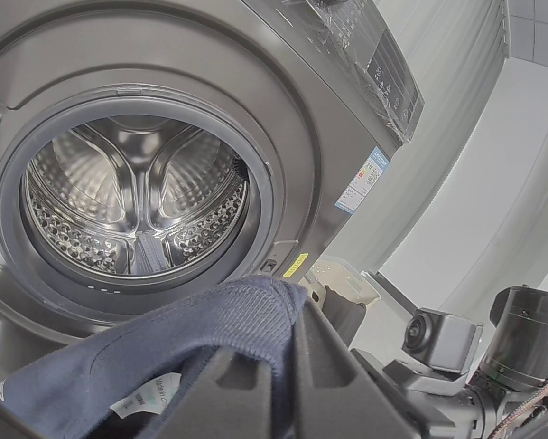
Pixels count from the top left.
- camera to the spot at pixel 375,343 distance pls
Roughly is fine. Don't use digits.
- Fifty-three inches
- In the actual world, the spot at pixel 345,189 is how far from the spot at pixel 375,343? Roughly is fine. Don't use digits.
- Fifty-three inches
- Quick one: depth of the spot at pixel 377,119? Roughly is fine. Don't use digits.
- Twelve inches
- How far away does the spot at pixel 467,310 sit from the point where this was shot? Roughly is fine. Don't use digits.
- Seventy-three inches
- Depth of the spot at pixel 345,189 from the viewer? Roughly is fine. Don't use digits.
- Fourteen inches
